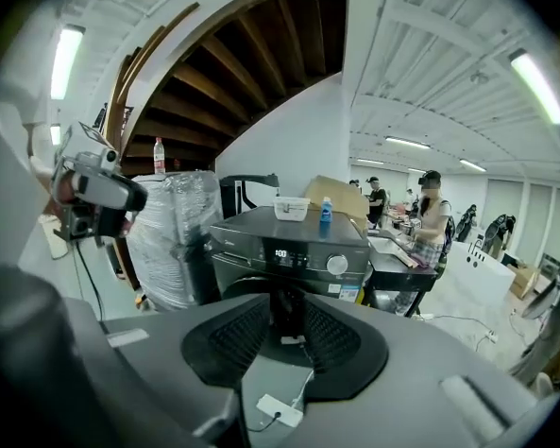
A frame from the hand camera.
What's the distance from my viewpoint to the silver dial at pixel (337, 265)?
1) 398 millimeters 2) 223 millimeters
1
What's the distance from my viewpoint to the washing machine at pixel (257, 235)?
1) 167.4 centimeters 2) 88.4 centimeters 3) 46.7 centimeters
3
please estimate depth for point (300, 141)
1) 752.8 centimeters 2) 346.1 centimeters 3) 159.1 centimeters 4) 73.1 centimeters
3
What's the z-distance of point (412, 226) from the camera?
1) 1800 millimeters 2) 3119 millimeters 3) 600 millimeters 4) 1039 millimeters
4
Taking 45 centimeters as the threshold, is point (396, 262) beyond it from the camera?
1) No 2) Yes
2
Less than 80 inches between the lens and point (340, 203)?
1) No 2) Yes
2
